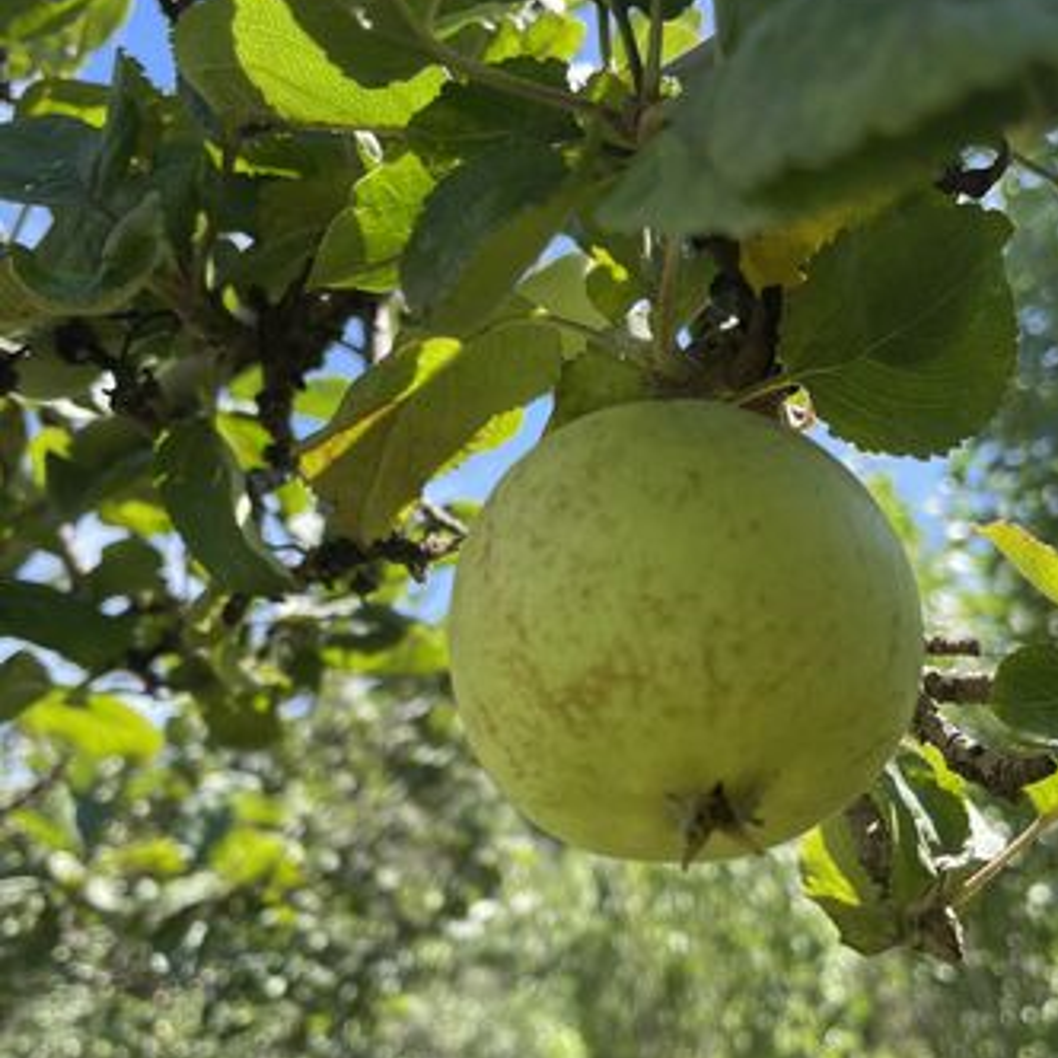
The width of the green foliage at (906,329) is 4.2 cm.
The physical width of the tree branch at (979,756) comes out to 0.7 cm.
A gripper closing on the green apple at (683,632) needs an opening of about 7.0 cm.
